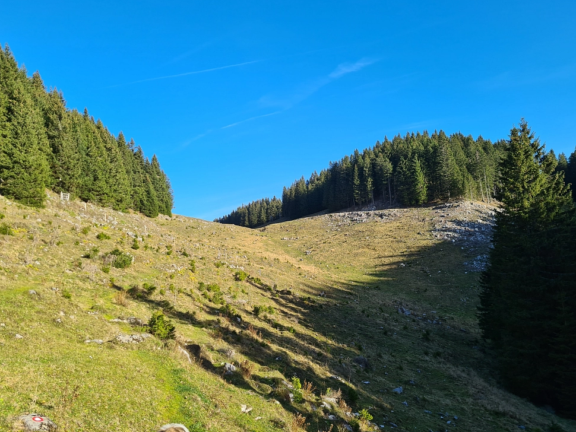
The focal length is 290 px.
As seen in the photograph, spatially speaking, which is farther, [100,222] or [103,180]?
[103,180]

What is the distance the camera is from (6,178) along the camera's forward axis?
2642 cm

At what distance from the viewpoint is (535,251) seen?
1921 cm

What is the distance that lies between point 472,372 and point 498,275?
300 inches

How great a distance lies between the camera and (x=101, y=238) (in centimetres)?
2512

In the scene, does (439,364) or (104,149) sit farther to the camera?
(104,149)

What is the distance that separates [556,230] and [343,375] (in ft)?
57.5

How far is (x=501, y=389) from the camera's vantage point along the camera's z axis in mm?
19170

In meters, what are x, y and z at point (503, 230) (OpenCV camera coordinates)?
(16.99, 1.15, 22.61)

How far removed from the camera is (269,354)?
15.9m

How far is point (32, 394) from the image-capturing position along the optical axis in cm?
761

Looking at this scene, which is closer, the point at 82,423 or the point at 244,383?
the point at 82,423

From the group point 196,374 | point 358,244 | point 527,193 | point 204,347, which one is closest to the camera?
point 196,374

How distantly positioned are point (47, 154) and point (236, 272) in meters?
28.6

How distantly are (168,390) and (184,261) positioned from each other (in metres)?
19.6

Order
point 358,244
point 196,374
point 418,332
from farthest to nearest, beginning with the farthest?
point 358,244 > point 418,332 > point 196,374

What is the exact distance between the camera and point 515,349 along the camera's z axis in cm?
1881

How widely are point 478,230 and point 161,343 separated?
67.9 m

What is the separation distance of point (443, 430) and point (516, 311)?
10452mm

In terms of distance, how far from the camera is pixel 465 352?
2485cm

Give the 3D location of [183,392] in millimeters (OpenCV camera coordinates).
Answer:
(-3535, 5996, 9930)

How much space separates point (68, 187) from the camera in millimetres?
39970

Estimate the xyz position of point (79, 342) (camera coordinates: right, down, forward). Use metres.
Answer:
(-7.94, 4.80, 11.17)
